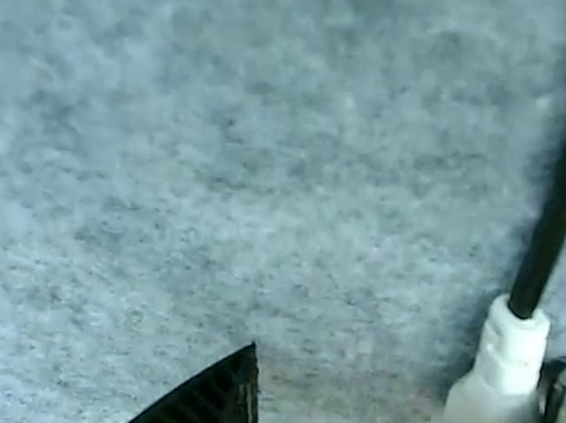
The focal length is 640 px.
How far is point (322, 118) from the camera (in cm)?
8.2
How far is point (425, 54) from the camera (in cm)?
7.2
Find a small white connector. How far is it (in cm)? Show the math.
Location: (488, 419)
Edge pixels: (445, 404), (538, 413)
Apparent size = √((538 - 445)² + (413 - 404)²) = 93 px
Actual size ≈ 1.7 cm
Distance = focal length · actual size / apparent size = 640 · 1.7 / 93 = 11.7 cm
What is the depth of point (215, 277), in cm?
11.1
